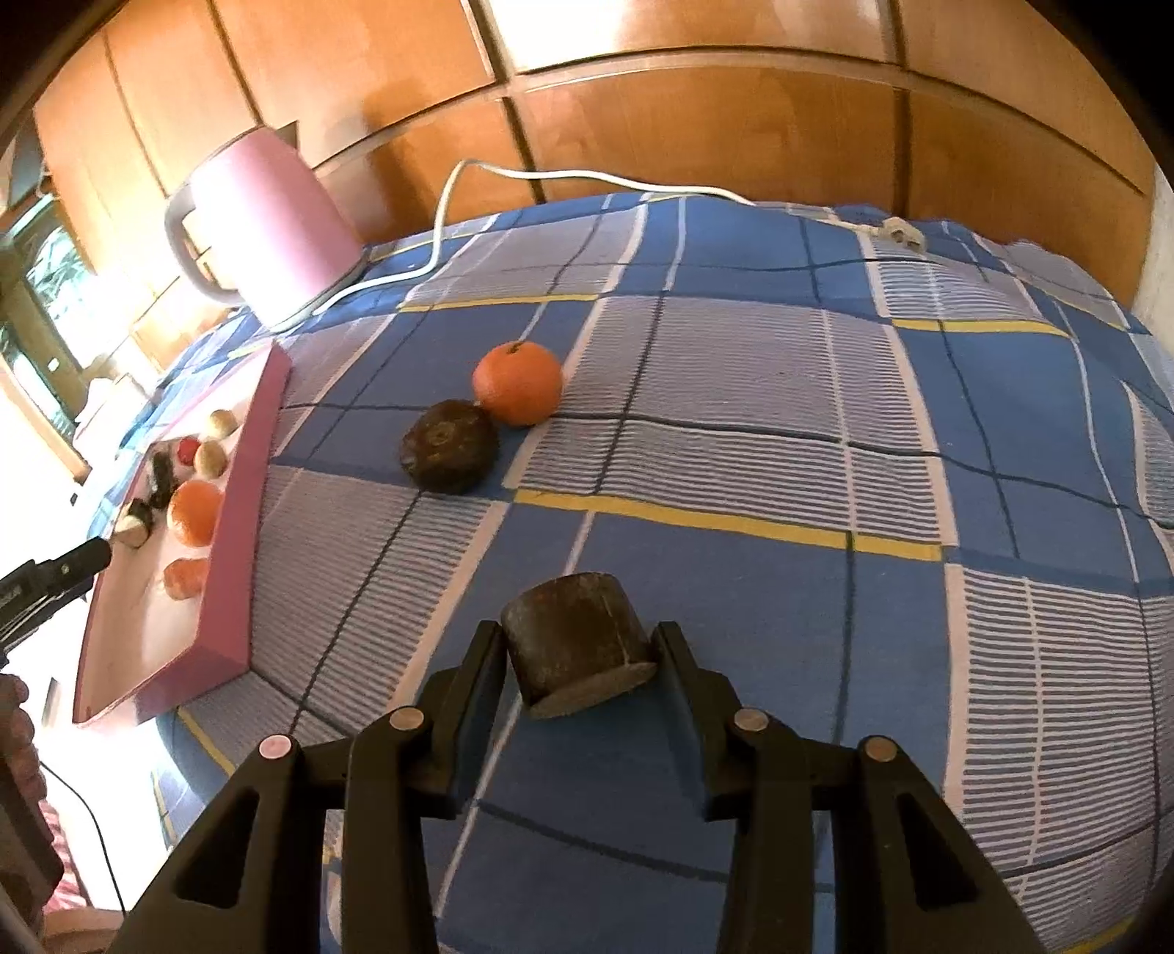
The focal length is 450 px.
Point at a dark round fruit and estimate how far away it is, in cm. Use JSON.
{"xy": [450, 448], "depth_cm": 17.1}
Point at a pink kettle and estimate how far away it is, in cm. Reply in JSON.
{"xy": [271, 220], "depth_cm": 30.6}
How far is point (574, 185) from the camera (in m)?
0.38
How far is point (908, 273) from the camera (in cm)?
18.8
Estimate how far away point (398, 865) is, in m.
0.04
